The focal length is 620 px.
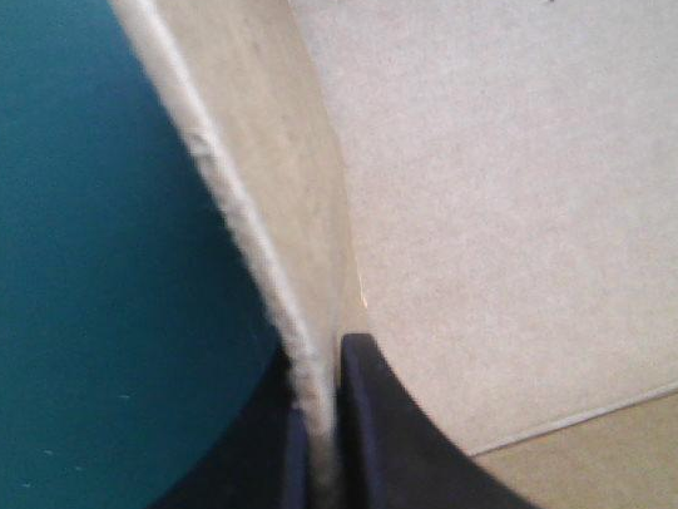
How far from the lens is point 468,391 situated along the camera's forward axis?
0.208 m

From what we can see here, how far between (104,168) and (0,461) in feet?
0.309

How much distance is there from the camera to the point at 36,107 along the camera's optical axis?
0.513ft

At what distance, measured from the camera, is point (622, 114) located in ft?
0.615

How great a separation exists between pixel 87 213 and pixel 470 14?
120 millimetres

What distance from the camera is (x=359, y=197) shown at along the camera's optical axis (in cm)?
18.4

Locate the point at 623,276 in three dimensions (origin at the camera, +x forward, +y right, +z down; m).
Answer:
(0.202, 0.090, 0.007)

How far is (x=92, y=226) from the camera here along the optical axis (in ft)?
0.546

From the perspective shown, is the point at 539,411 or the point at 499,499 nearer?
the point at 499,499

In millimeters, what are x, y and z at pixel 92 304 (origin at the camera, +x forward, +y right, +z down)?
(173, -69, 14)

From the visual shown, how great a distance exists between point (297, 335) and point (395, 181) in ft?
0.316

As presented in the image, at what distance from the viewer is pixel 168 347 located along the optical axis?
0.592 ft

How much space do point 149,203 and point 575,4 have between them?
133mm

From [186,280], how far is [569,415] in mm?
135

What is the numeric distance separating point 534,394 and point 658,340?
0.145ft

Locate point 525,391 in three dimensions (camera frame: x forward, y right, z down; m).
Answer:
(0.210, 0.061, 0.045)

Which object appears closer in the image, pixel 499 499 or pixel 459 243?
pixel 499 499

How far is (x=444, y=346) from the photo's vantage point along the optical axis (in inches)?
7.95

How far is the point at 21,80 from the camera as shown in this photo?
0.506 feet

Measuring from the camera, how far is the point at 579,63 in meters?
0.182
